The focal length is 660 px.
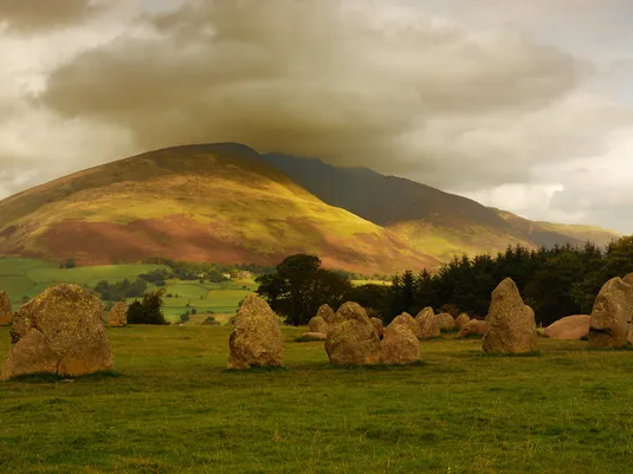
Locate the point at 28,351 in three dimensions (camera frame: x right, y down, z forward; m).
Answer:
(-11.19, 4.47, 26.01)

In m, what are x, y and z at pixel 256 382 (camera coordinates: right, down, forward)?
(-2.31, 5.57, 25.43)

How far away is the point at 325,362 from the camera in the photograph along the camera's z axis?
108 ft

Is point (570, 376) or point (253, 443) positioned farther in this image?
point (570, 376)

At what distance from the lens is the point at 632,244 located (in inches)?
2550

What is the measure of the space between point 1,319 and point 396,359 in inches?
1870

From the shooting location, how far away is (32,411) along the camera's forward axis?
1869 cm

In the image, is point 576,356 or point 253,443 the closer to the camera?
point 253,443

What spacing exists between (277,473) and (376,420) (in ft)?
17.1

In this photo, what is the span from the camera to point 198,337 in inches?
2228

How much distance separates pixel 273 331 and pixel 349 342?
363cm

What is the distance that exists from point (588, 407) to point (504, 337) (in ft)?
55.1

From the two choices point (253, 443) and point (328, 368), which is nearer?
point (253, 443)

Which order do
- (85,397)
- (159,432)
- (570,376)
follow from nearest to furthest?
1. (159,432)
2. (85,397)
3. (570,376)

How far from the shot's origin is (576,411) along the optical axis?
1770cm

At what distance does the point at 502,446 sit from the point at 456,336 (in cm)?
4019

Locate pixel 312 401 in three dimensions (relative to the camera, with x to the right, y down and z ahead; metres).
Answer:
(-0.11, 5.04, 20.35)

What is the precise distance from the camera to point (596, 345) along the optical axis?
3788cm

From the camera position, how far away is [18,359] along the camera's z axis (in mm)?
25838

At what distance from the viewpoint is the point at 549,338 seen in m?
48.1

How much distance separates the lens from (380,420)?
1722cm

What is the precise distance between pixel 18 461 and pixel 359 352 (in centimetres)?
1897

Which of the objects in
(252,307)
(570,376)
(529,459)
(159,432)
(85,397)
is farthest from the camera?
(252,307)
